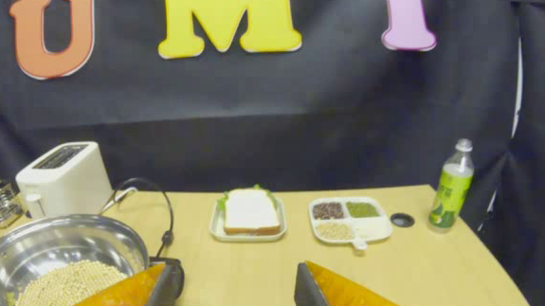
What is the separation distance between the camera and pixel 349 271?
1.602ft

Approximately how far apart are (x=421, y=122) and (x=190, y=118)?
26.09 inches

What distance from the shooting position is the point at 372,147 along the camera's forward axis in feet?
2.859

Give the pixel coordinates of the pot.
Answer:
(40, 259)

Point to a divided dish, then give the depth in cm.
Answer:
(350,218), 62.7 cm

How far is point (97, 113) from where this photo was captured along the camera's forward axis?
0.723 metres

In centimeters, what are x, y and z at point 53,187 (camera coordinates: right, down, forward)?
(-41.3, 7.5, 47.2)

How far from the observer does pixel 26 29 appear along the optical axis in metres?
0.584

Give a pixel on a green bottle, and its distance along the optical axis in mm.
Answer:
(451, 185), 522 mm

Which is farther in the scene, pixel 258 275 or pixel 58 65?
pixel 58 65

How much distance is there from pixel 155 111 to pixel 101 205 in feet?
1.008

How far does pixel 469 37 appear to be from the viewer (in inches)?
28.63

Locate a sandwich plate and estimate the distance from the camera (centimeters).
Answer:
(247, 213), 61.2 centimeters

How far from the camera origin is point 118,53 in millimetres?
672

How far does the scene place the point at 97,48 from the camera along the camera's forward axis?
655 mm

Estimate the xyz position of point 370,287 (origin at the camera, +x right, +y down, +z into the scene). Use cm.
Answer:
(16.7, 24.8, 44.4)

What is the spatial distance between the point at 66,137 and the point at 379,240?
33.85 inches

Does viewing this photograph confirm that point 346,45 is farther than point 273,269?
Yes

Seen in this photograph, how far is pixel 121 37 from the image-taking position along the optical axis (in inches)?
25.85

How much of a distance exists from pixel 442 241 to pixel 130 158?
0.813 meters

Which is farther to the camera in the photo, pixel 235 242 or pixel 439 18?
pixel 439 18
